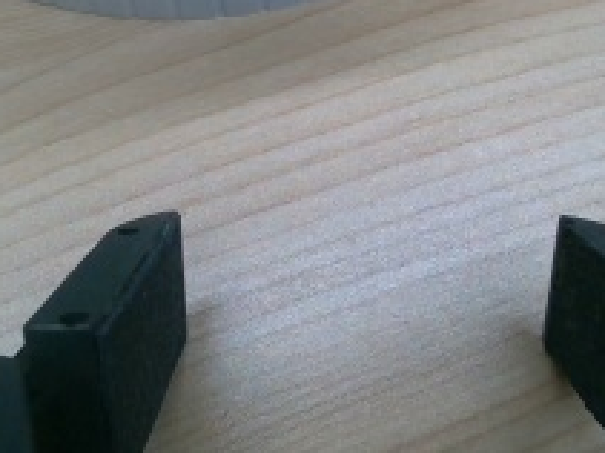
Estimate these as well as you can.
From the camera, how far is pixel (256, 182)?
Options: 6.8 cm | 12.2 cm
12.2 cm

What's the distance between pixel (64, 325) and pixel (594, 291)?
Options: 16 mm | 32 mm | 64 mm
64 mm

